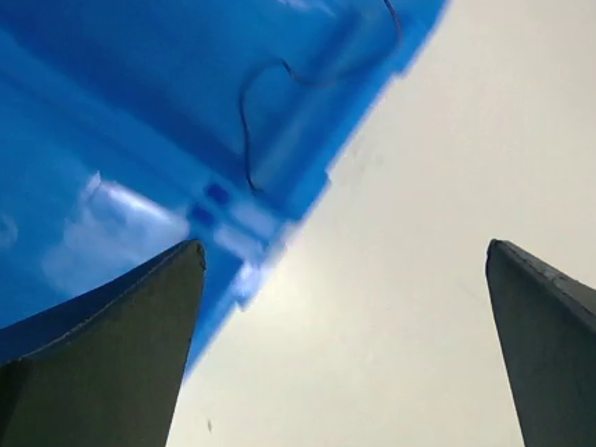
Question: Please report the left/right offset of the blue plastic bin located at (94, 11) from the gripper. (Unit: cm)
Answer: left: 12.7

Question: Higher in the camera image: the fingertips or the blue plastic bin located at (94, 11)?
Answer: the blue plastic bin located at (94, 11)

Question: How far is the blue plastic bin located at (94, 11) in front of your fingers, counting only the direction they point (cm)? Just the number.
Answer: 15.9

